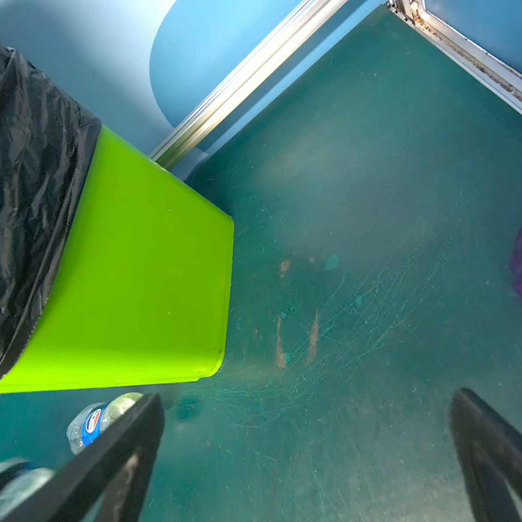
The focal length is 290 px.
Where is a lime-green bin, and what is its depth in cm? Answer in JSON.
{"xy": [133, 321], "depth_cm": 28.3}
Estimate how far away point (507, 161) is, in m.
0.29
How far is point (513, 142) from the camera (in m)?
0.29
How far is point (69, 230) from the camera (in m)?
0.25
